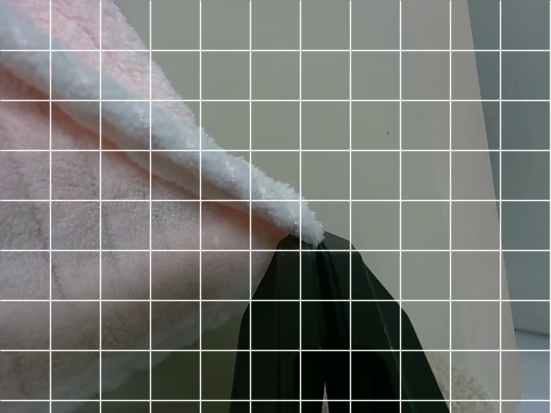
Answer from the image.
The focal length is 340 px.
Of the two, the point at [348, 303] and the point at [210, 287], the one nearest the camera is the point at [348, 303].
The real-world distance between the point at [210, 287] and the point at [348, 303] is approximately 4 centimetres.
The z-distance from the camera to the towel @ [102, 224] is 7 centimetres.
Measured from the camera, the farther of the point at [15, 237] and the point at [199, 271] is the point at [199, 271].
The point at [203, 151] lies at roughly 8 centimetres from the camera.
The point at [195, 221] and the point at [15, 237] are 4 centimetres apart.
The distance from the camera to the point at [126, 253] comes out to 8 centimetres.
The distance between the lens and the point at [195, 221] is 8 centimetres.
